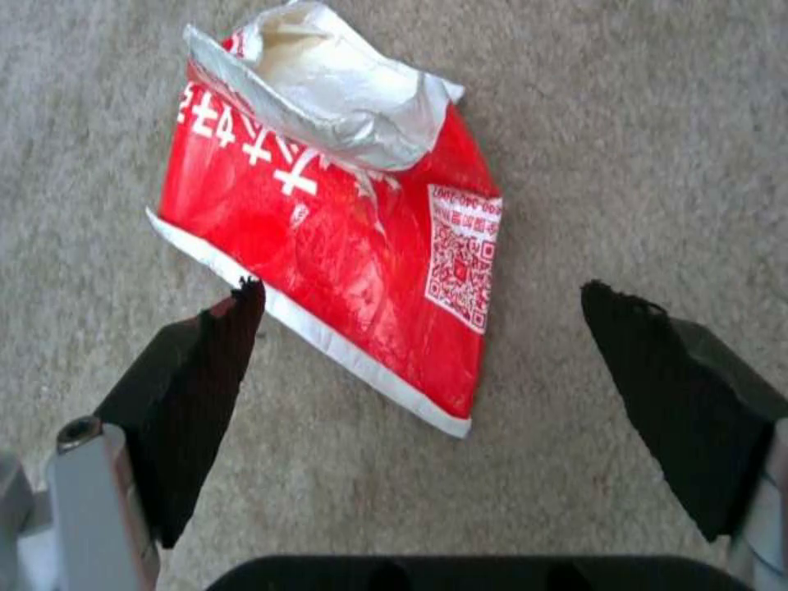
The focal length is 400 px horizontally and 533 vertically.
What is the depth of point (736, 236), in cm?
13.7
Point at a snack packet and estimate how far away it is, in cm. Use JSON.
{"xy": [328, 246], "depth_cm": 16.4}
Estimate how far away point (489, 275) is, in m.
0.14
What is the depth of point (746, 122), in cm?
13.8
